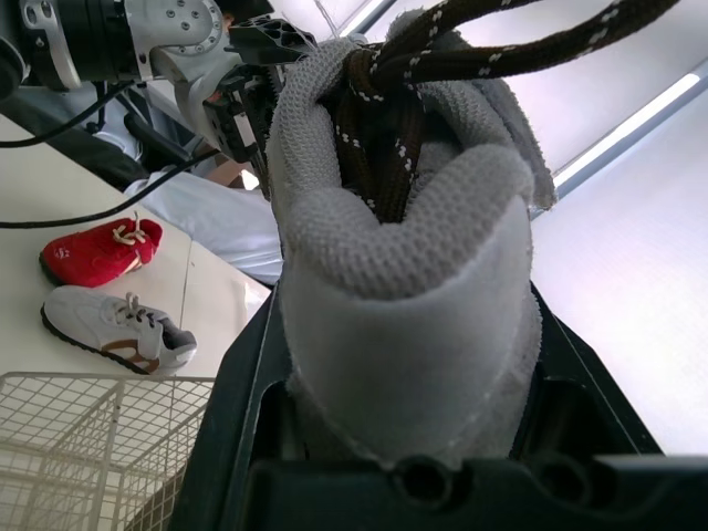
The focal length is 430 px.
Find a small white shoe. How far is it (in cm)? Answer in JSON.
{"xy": [134, 334], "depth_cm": 47.0}
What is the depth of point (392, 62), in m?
0.067
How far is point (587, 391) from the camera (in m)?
0.064
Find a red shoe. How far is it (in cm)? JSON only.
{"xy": [86, 259], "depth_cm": 50.1}
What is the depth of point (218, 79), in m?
0.252
